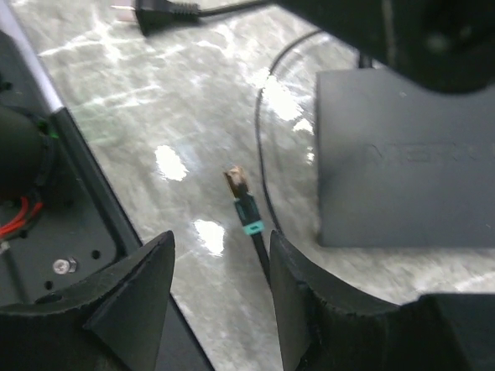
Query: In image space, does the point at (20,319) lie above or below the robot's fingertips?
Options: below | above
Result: below
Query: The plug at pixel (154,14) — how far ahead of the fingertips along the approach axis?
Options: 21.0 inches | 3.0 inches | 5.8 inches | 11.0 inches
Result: 5.8 inches
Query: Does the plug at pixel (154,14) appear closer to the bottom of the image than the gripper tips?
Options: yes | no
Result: no
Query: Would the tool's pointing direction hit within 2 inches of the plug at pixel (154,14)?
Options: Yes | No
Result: No
